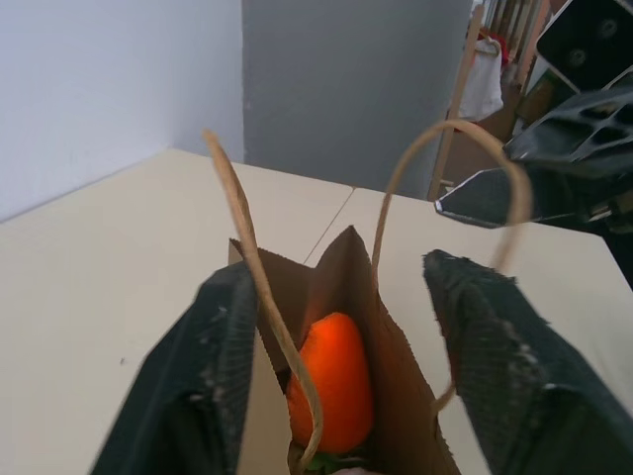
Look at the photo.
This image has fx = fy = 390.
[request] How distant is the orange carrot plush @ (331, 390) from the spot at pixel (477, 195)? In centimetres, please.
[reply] 13.6 centimetres.
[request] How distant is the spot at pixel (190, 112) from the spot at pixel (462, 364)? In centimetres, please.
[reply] 79.5 centimetres.
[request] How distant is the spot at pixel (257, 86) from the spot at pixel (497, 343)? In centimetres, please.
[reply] 90.8 centimetres.
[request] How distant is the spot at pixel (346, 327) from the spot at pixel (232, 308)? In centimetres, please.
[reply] 16.3 centimetres.
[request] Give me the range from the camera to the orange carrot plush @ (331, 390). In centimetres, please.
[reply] 21.8 centimetres.
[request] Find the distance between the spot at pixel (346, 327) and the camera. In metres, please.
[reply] 0.229 metres.
